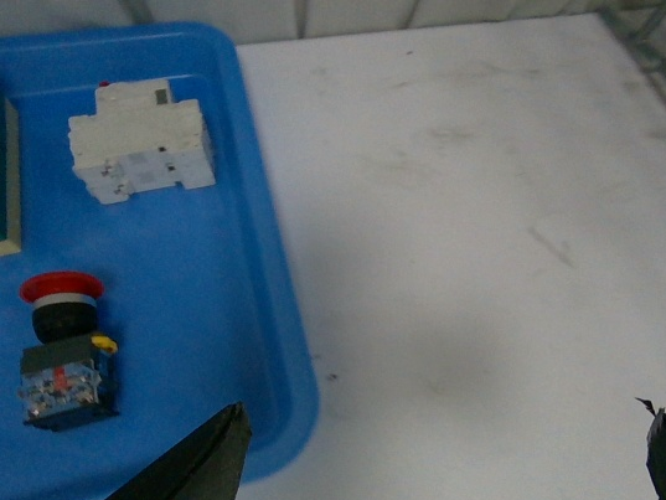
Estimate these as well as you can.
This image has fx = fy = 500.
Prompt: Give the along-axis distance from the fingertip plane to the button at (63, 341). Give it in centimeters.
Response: 12.4 cm.

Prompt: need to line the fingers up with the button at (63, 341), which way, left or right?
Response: Left.

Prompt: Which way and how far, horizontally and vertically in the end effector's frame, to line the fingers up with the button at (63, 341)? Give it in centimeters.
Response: Left 17.3 cm, down 6.8 cm.

